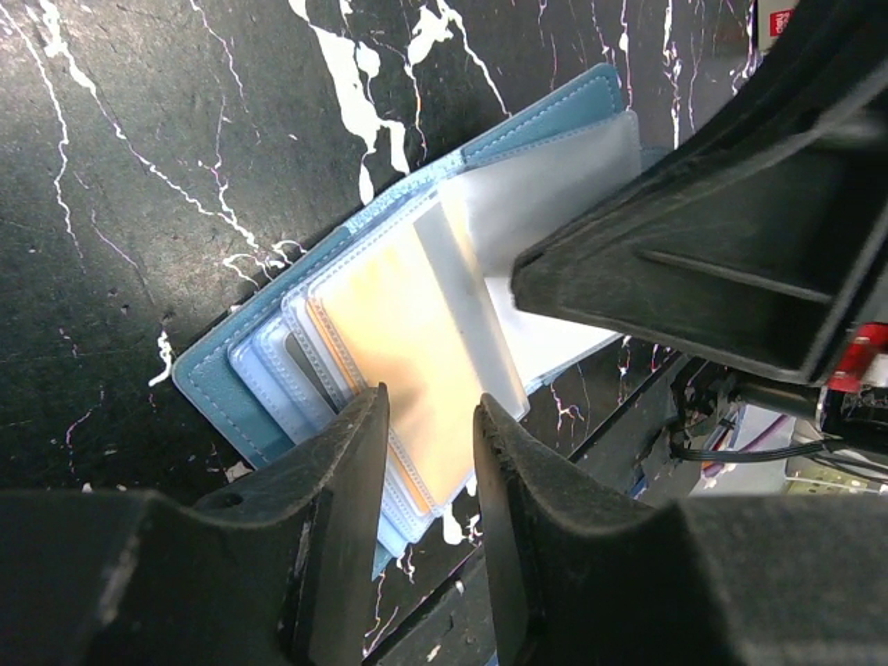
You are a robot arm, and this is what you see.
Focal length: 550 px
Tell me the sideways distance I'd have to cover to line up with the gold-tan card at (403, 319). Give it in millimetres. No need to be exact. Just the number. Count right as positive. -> -7
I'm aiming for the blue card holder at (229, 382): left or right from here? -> left
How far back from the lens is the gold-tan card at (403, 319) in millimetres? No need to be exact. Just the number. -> 152
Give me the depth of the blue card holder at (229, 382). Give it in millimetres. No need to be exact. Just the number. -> 129
